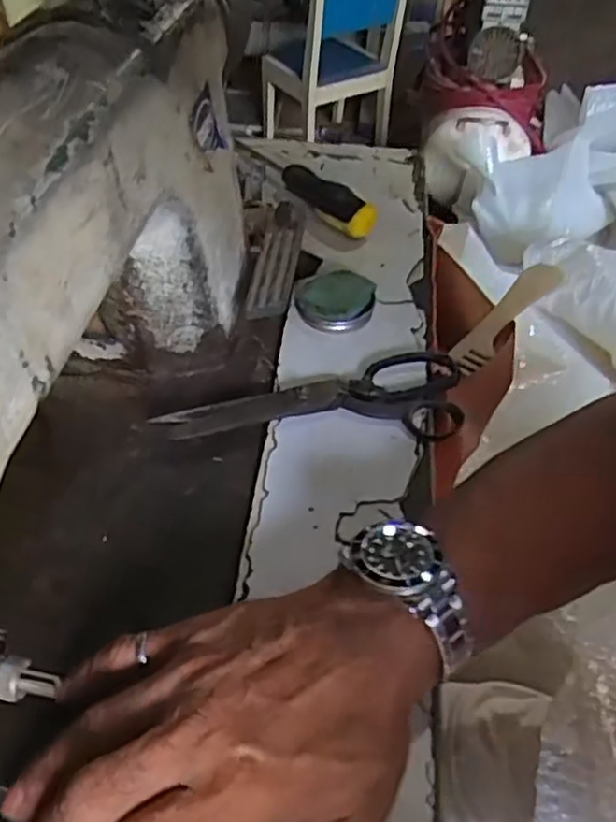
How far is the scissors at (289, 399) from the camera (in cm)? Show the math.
Edges: (170, 439), (456, 365)
Real size across the line of sight ≈ 18.8 cm
Apparent size = √((456 − 170)² + (439 − 365)²) = 295 px
Focal length ≈ 690 px
Distance from the camera = focal length × real size / apparent size = 690 × 18.8 / 295 = 44.0 cm
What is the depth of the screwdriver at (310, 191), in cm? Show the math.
Edges: (236, 140), (368, 237)
Real size across the line of sight ≈ 14.4 cm
Apparent size = √((368 − 236)² + (237 − 140)²) = 164 px
Distance from the camera = focal length × real size / apparent size = 690 × 14.4 / 164 = 60.6 cm
